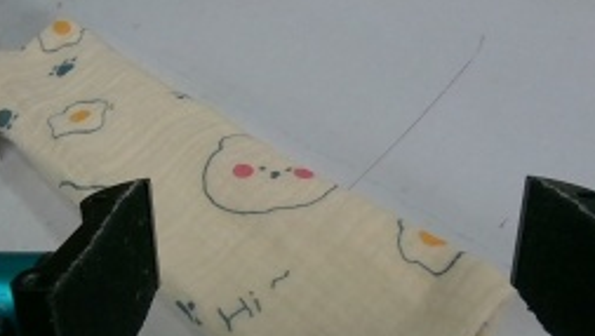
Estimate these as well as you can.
Which is further off, the spot at pixel (483, 306) or the spot at pixel (203, 156)?
=> Probably the spot at pixel (203, 156).
Need to know how much deeper the spot at pixel (59, 210) is than the spot at pixel (29, 306).
=> By about 173 millimeters.
Depth of the spot at pixel (426, 69) from the viewer?
=> Estimated at 238 millimeters.
what's the real distance the spot at pixel (483, 306) to the spot at pixel (426, 69)
=> Close to 127 millimeters.
Work out how much farther the spot at pixel (393, 177) lies from the camera than the spot at pixel (386, 252) does.
=> The spot at pixel (393, 177) is 41 millimeters farther back.
Kindly provide the distance between the spot at pixel (393, 177) and the spot at pixel (59, 210).
=> Around 155 millimeters.
